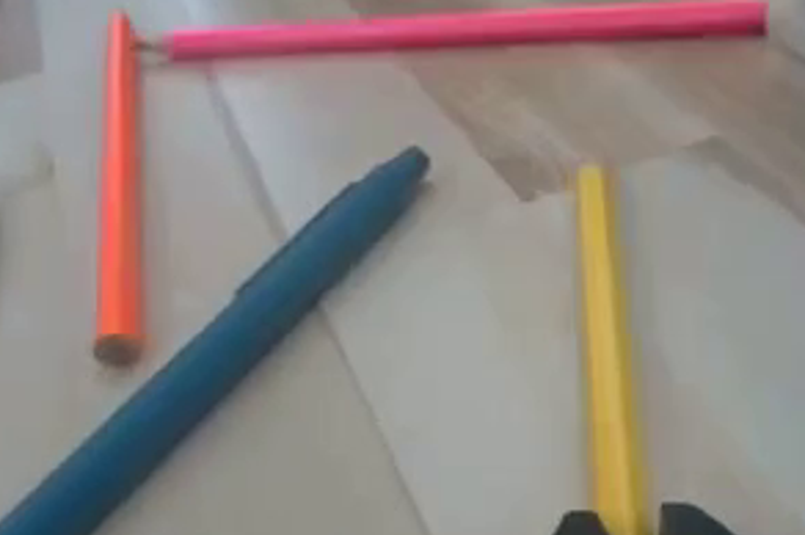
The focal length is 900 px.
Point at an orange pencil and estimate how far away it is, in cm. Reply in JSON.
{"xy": [119, 343], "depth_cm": 14.0}
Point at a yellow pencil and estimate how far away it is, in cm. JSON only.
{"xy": [621, 489], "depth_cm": 11.1}
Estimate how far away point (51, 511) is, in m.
0.12
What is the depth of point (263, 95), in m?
0.20
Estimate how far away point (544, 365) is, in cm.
13.0
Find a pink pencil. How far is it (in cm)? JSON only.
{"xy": [687, 17], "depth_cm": 19.6}
